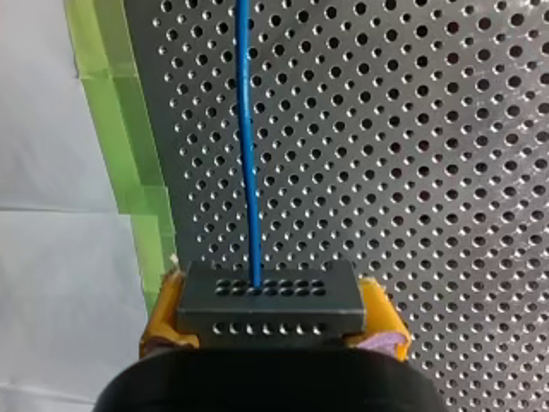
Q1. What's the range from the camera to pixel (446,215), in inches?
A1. 16.1

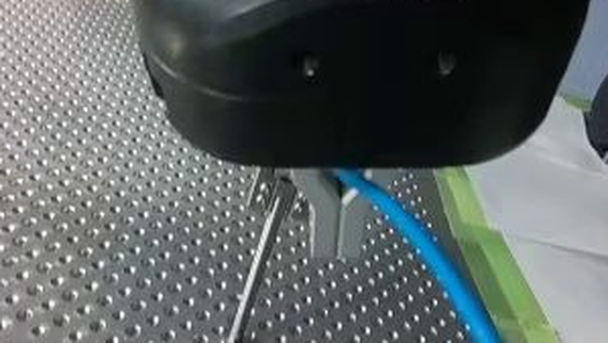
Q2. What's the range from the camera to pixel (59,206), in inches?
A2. 16.9

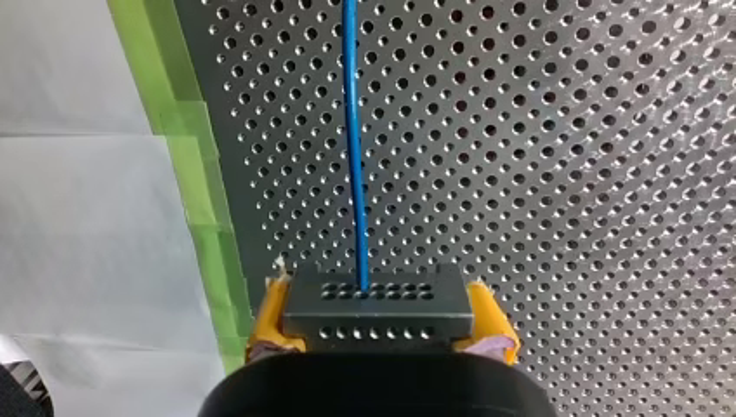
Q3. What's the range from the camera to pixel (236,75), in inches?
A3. 15.4

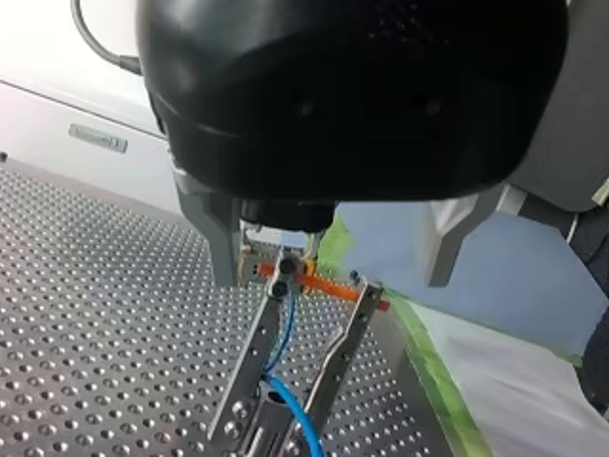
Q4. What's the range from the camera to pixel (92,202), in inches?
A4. 27.8

